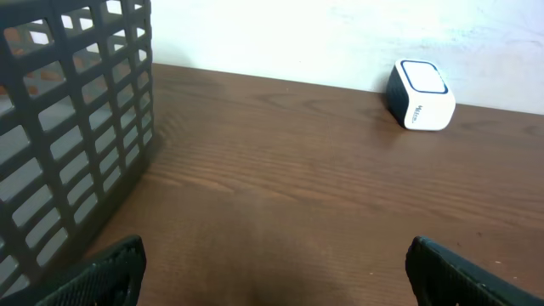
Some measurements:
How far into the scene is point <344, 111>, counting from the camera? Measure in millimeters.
518 mm
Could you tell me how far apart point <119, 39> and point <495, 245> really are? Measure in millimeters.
429 mm
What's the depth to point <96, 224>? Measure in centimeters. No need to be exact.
25 cm
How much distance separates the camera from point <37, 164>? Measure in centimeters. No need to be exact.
17 cm
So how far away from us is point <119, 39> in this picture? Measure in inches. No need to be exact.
9 in
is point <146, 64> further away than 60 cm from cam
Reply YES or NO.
NO
